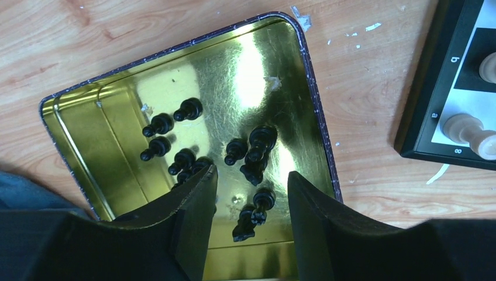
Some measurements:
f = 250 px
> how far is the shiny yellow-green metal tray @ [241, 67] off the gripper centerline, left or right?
0.8 centimetres left
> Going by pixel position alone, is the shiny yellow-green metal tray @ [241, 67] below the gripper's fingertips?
no
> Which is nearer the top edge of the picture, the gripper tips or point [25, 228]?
the gripper tips
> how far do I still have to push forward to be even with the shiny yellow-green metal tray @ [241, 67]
around 6.8 centimetres
